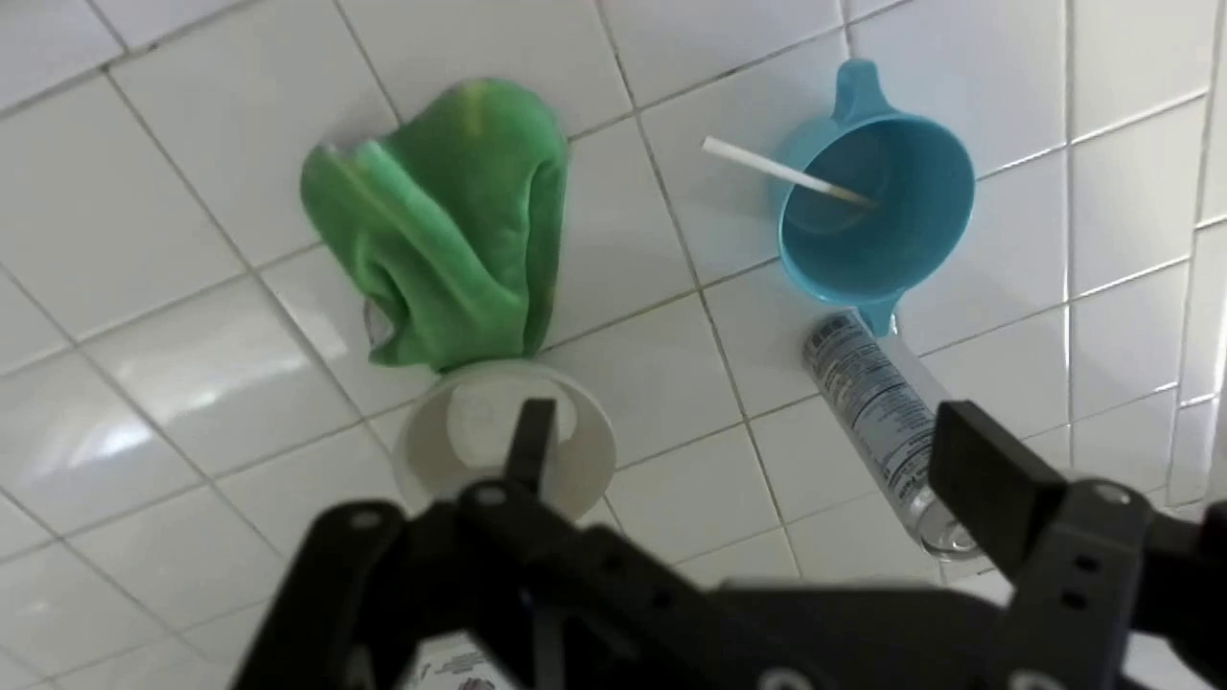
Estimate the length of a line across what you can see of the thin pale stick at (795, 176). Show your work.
Real size ≈ 10.5 cm
Edges: (702, 142), (875, 206)
Size in the image = √((875 − 702)² + (206 − 142)²) = 184 px
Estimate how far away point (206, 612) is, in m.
0.518
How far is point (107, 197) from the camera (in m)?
0.355
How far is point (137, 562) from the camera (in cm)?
48.4
